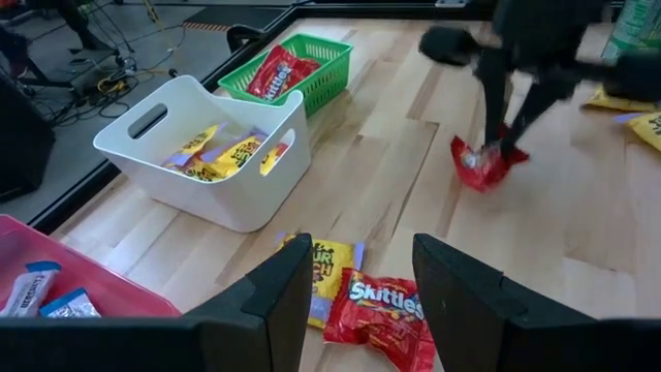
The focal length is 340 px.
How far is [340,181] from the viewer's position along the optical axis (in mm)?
355

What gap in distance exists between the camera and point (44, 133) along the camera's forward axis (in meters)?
2.274

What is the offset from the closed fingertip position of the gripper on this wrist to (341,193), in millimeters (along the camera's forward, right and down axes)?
(234, -2, -15)

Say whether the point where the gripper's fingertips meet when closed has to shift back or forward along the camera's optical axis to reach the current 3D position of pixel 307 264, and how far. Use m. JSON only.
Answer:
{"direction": "back", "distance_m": 0.021}

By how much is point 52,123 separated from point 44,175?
2.328ft

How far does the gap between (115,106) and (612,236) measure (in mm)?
3037

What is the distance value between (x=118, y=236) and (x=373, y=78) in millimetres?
380

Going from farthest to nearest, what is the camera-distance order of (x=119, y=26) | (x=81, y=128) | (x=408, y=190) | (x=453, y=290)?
(x=119, y=26) > (x=81, y=128) > (x=408, y=190) > (x=453, y=290)

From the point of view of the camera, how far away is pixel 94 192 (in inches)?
16.16

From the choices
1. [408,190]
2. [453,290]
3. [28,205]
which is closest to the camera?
[453,290]

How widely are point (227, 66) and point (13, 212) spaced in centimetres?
209.2

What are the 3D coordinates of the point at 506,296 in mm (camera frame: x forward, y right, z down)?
(65, 34, 21)

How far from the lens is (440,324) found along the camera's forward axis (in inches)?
3.34

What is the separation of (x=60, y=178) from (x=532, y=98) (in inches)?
99.07

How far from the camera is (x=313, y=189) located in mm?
353

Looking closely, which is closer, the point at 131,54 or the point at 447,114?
the point at 447,114

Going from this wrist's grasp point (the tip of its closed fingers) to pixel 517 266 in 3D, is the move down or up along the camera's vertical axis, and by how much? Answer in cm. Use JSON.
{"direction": "down", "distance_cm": 4.1}

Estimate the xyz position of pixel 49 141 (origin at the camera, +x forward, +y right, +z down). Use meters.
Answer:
(2.273, -1.953, -0.332)

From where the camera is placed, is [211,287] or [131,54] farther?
[131,54]

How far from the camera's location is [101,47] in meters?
3.172

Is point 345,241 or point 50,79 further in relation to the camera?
point 50,79

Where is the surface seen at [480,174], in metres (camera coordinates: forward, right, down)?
(0.296, 0.131, -0.014)

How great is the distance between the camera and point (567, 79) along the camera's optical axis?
246mm

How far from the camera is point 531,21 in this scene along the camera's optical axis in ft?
0.715

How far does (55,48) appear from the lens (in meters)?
3.414

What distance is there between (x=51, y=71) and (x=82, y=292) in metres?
3.730

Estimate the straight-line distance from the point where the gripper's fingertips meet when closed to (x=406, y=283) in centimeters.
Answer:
16.5
